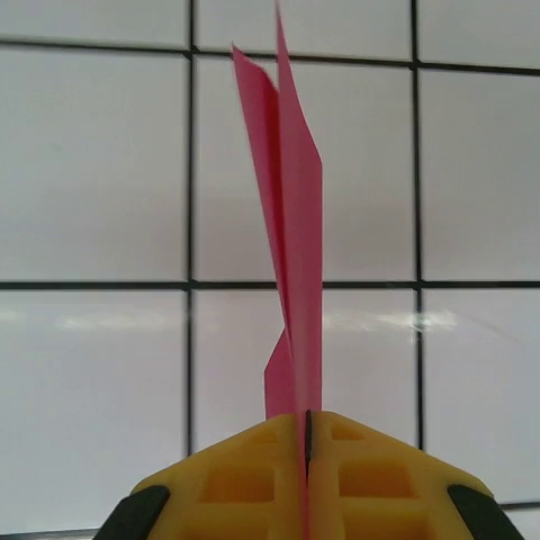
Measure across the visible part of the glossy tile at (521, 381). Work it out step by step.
Real span ≈ 9.5 cm
Endpoints: (520, 290), (523, 499)
Span in pixels = √((523 − 520)² + (499 − 290)²) = 209 px
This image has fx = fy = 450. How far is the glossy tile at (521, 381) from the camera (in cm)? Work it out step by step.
Distance = focal length × real span / span in pixels = 450 × 9.5 / 209 = 20.5 cm
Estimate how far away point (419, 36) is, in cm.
20.2
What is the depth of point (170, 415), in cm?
18.4
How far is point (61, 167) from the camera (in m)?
0.182
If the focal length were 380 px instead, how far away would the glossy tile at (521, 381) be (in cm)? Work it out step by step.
Distance = focal length × real span / span in pixels = 380 × 9.5 / 209 = 17.3 cm
